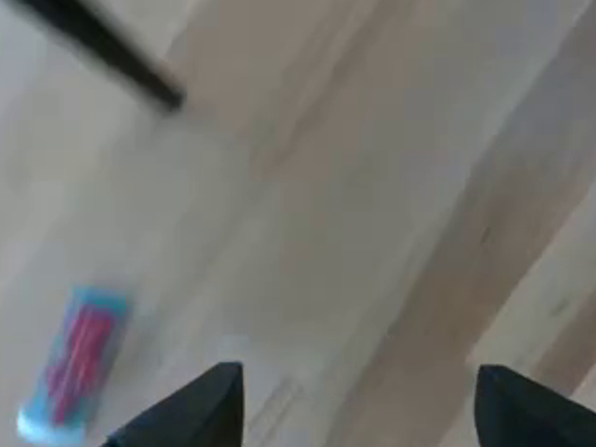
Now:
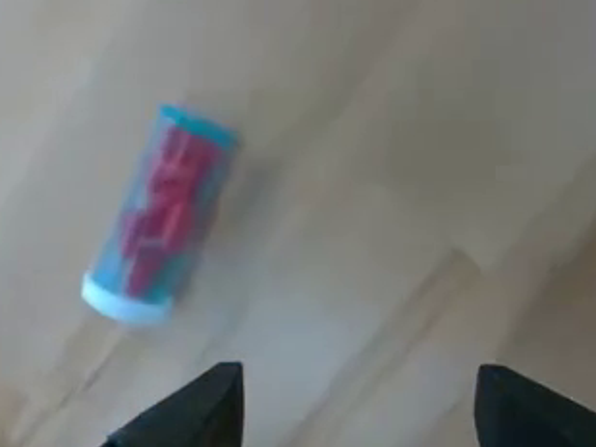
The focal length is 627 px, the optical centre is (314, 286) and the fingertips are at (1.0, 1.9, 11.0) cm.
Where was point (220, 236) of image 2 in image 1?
[119, 374]
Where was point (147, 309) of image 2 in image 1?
[67, 433]
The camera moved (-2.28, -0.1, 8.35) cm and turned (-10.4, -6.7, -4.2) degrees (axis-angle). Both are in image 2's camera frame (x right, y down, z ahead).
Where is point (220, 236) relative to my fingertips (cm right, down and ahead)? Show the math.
In image 1: (119, 374)
Lens distortion: small
Corrected for the turn = (119, 374) rotated by (10.4, 6.7, 4.2) degrees = (197, 247)
Disparity in x = 197 − 220 = -23 px
Pixels from centre = 197 − 314 = -117 px
Depth = (focal length × move right − pixels from centre × move ahead) / disparity = (627 × (-2.28) − (-117) × 8.35) / (-23) = (-1429.56 − (-976.95)) / (-23) = -452.61 / (-23) = 19.7 cm
Right of the camera = (x − centre x) × depth / focal length = (220 − 314) × 19.7 / 627 = -3.0 cm
Down from the camera = (y − centre y) × depth / focal length = (236 − 286) × 19.7 / 627 = -1.6 cm
From the fingertips = (right, down, depth) − fingertips = (-3.0, -1.6, 19.7) − (1.0, 1.9, 11.0) = (-4.0, -3.5, 8.7) cm
Between the fingers? no
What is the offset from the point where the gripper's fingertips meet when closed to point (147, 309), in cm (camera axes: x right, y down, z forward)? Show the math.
In image 1: (67, 433)
Lens distortion: small, but the point shifts too little to triangulate reliably
Depth by eye ≈ 19.9 cm
Right of the camera = (x − centre x) × depth / focal length = (147 − 314) × 19.9 / 627 = -5.3 cm
Down from the camera = (y − centre y) × depth / focal length = (309 − 286) × 19.9 / 627 = 0.7 cm
From the fingertips = (right, down, depth) − fingertips = (-5.3, 0.7, 19.9) − (1.0, 1.9, 11.0) = (-6.3, -1.2, 8.9) cm
Between the fingers? no
